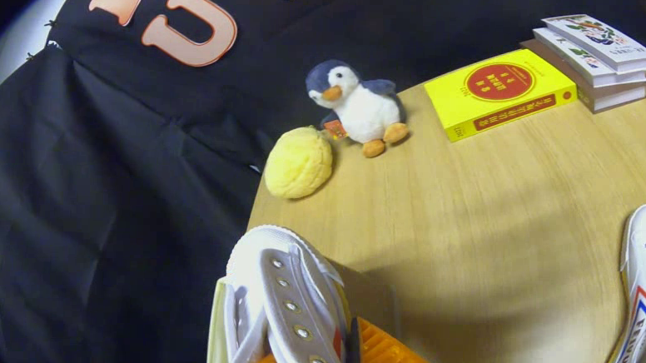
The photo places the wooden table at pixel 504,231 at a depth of 29.0 cm.
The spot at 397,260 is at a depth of 37.4 cm.
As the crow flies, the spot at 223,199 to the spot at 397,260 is 87.6 cm.
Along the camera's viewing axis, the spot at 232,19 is 60.9 cm out.
